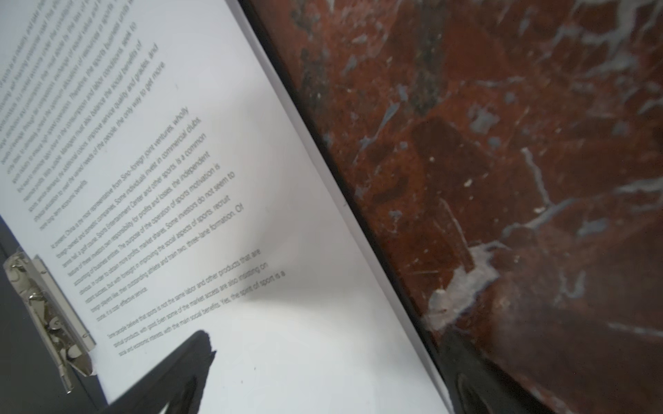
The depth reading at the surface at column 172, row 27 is 0.104 metres.
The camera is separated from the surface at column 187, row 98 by 0.108 metres.
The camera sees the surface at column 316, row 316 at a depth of 0.111 metres.
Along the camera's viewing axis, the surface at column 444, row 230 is 0.088 metres out.
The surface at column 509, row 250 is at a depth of 0.083 metres.
